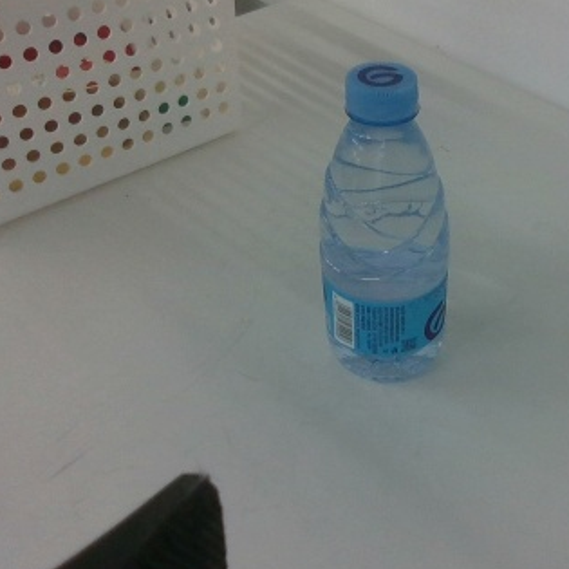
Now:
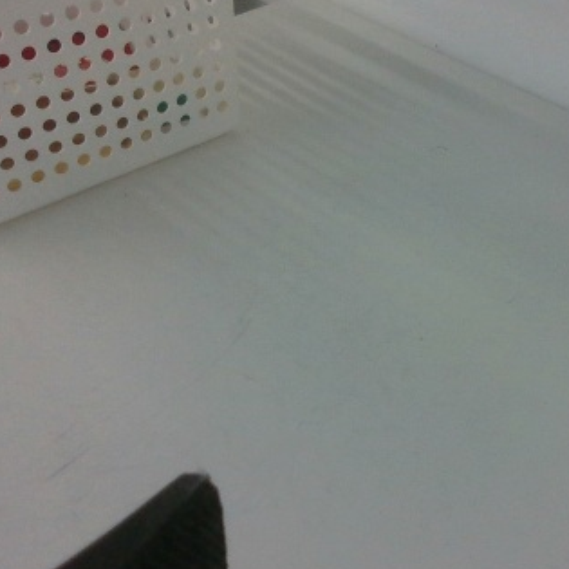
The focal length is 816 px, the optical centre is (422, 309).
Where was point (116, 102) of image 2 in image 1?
[117, 103]
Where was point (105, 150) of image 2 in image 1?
[106, 151]
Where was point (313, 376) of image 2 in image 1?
[312, 375]
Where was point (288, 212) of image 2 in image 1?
[288, 212]
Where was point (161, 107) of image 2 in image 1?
[162, 108]
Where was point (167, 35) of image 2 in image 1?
[168, 36]
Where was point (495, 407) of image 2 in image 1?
[495, 407]
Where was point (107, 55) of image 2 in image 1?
[108, 56]
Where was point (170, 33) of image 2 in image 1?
[171, 34]
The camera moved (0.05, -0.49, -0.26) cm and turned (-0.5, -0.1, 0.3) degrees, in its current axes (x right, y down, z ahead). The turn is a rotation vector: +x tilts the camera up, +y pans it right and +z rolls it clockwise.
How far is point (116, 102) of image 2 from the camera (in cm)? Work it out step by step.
Match in image 1: (117, 103)
Lens distortion: small
Without the rotation = (117, 103) rotated by (0.5, 0.1, -0.3) degrees = (117, 97)
Parallax in y = 97 - 102 = -5 px, too small to triangulate
Depth by eye ≈ 56.6 cm
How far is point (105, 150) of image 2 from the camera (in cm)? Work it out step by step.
Match in image 1: (106, 151)
Lens distortion: small
Without the rotation = (106, 151) rotated by (0.5, 0.1, -0.3) degrees = (106, 145)
Parallax in y = 145 - 150 = -5 px, too small to triangulate
Depth by eye ≈ 58.4 cm
